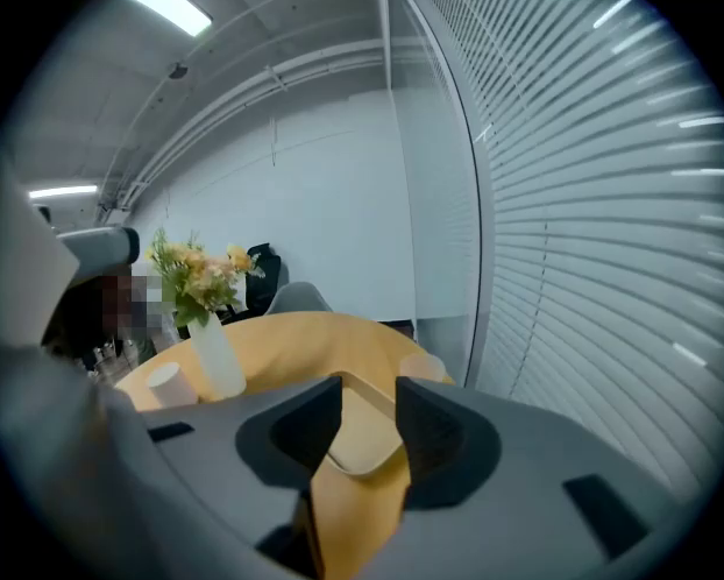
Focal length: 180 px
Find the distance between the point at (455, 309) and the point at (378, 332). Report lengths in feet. 0.9
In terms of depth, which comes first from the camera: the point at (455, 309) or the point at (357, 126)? point at (455, 309)
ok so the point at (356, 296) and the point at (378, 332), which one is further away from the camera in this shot point at (356, 296)
